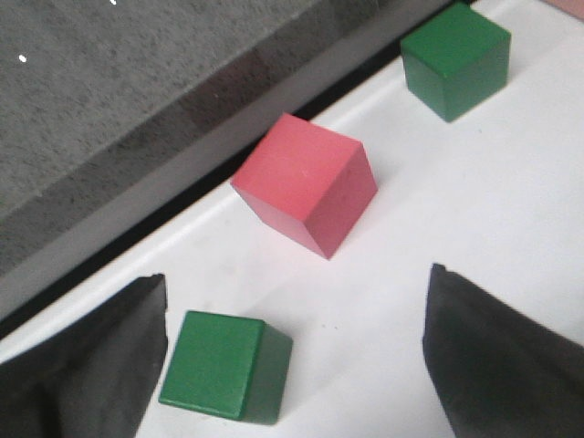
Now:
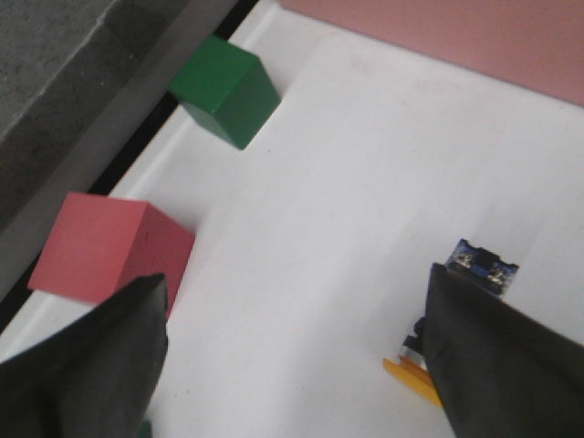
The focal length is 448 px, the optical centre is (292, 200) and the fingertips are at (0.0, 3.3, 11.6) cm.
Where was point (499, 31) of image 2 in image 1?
out of view
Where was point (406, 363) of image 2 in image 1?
out of view
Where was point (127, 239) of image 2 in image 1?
[333, 170]
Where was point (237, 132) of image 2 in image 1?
[453, 104]
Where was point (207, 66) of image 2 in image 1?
[450, 29]
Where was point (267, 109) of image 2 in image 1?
[491, 89]
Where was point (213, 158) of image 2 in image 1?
[413, 123]
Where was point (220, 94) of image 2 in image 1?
[458, 60]
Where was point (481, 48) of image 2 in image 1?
out of view
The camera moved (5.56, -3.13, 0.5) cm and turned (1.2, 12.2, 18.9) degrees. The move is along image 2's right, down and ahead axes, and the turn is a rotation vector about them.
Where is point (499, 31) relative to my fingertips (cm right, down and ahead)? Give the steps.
Match in image 1: out of view, so can't triangulate
Estimated depth ≈ 25.0 cm
Right of the camera ≈ 11.4 cm
Down from the camera ≈ -9.3 cm
From the fingertips = (right, down, depth) − fingertips = (11.4, -9.3, 25.0) − (0.0, 3.3, 11.6) = (11.4, -12.6, 13.4) cm
Between the fingers? no
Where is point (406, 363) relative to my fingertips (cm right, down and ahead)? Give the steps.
Match in image 1: out of view, so can't triangulate
Estimated depth ≈ 21.5 cm
Right of the camera = (x − centre x) × depth / focal length = (406 − 292) × 21.5 / 448 = 5.5 cm
Down from the camera = (y − centre y) × depth / focal length = (363 − 200) × 21.5 / 448 = 7.8 cm
From the fingertips = (right, down, depth) − fingertips = (5.5, 7.8, 21.5) − (0.0, 3.3, 11.6) = (5.5, 4.5, 9.9) cm
Between the fingers? no
